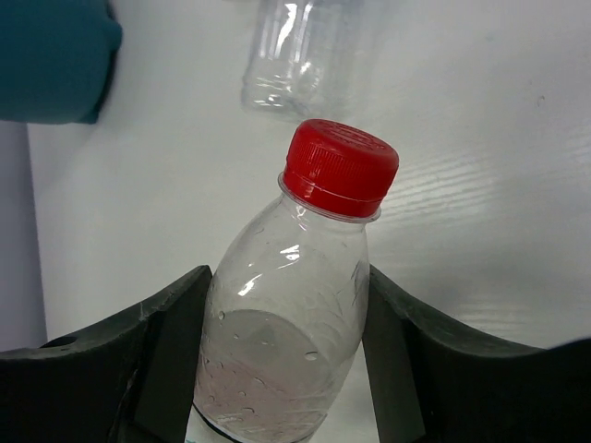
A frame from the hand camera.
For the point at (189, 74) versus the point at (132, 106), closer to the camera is the point at (189, 74).
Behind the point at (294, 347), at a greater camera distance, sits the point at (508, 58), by 0.083 meters.
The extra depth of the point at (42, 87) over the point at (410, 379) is 0.331 meters.
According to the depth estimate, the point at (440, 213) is 0.216 meters from the camera.
